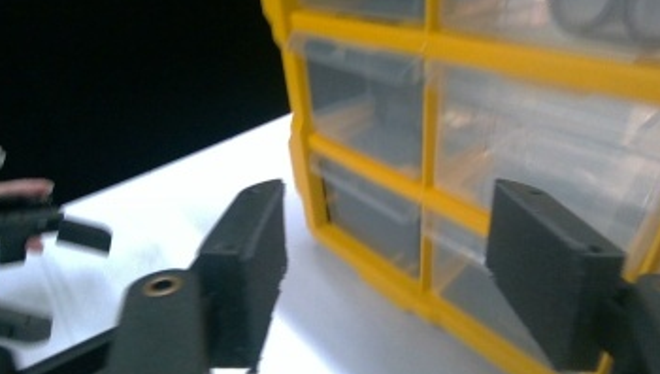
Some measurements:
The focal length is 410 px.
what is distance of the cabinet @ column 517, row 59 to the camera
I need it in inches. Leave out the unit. 6.8
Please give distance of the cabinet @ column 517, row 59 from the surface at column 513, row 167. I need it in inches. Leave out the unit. 2.3
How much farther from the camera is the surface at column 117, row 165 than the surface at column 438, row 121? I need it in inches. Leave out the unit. 38.6
